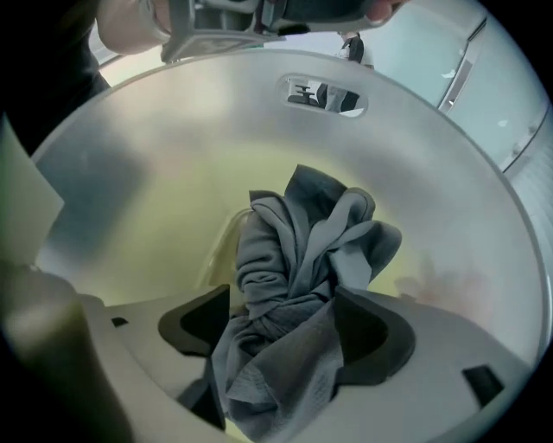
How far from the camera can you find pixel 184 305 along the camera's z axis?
1.86 inches

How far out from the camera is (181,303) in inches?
1.93

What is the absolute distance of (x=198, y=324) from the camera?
0.048 meters

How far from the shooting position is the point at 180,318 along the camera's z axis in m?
0.038
